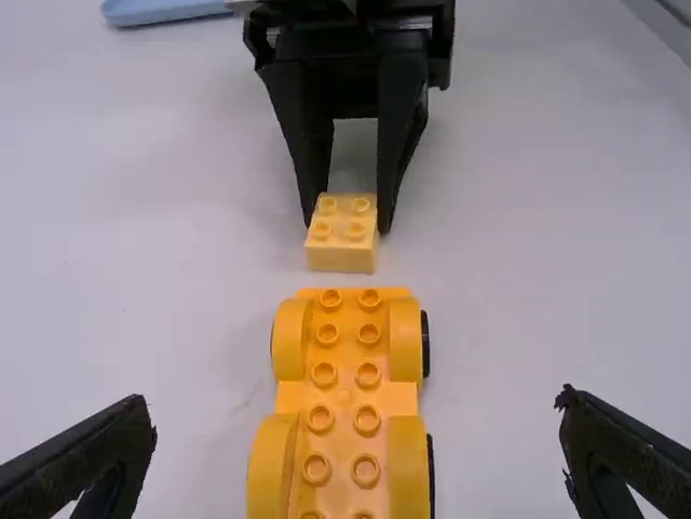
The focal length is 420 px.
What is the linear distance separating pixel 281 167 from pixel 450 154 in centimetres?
10.6

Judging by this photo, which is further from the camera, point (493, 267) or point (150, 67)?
point (150, 67)

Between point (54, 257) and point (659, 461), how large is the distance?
279mm

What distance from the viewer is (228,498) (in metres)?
0.153

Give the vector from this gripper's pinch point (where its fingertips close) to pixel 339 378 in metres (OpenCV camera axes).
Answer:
(-0.006, 0.008, 0.061)

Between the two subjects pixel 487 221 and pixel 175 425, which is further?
pixel 487 221

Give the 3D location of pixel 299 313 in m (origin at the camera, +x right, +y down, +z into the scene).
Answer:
(-0.021, 0.019, 0.162)

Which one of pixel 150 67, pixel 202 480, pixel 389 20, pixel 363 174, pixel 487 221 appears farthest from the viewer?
pixel 150 67

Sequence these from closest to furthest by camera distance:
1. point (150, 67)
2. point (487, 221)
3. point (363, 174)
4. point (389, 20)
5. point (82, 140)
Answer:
point (389, 20) → point (487, 221) → point (363, 174) → point (82, 140) → point (150, 67)

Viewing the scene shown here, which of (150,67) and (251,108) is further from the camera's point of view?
(150,67)

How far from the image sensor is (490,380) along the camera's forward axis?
171 mm

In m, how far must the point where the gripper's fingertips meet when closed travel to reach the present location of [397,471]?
0.043

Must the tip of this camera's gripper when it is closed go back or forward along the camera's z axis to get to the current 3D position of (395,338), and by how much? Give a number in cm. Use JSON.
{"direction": "forward", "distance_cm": 5.6}

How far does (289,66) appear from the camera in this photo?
0.645 feet

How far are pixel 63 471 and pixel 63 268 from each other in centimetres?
20.2

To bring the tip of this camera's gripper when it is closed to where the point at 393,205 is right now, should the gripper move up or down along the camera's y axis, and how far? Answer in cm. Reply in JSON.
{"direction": "up", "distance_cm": 6.3}

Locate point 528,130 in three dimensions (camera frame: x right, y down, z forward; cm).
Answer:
(11.0, -8.5, 26.6)

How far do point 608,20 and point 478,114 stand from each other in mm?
173

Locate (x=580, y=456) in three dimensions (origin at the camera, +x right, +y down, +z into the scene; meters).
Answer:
(0.047, 0.040, 0.087)

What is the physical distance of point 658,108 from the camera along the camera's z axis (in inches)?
10.57

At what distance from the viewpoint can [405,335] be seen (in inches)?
5.96

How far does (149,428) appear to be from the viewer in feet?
0.310

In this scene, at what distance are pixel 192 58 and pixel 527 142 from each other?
29.1cm

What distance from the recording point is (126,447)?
84mm

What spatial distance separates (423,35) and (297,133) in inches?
2.84

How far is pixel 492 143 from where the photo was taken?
26.1cm

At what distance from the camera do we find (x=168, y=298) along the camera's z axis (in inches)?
8.32
